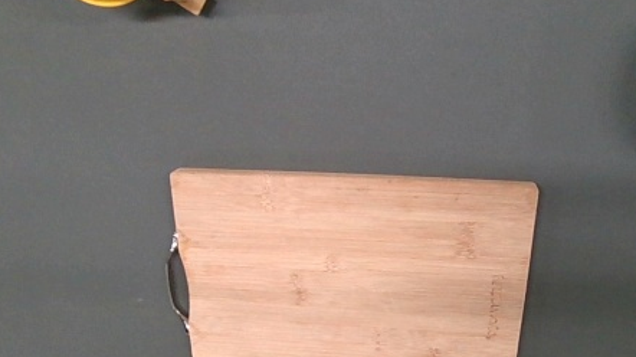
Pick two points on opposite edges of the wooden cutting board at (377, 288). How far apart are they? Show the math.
Real span ~ 32.4 cm
Edges: (187, 277), (523, 298)
Span in pixels = sqrt((523 - 187)**2 + (298 - 277)**2) = 337 px
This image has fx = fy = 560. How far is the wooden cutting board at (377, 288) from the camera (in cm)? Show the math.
Distance = focal length * real span / span in pixels = 560 * 32.4 / 337 = 53.8 cm
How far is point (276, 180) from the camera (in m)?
0.502
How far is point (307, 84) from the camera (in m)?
0.480
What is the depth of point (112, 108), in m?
0.507
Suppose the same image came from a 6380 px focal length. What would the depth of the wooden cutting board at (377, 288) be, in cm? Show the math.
Distance = focal length * real span / span in pixels = 6380 * 32.4 / 337 = 613.4 cm
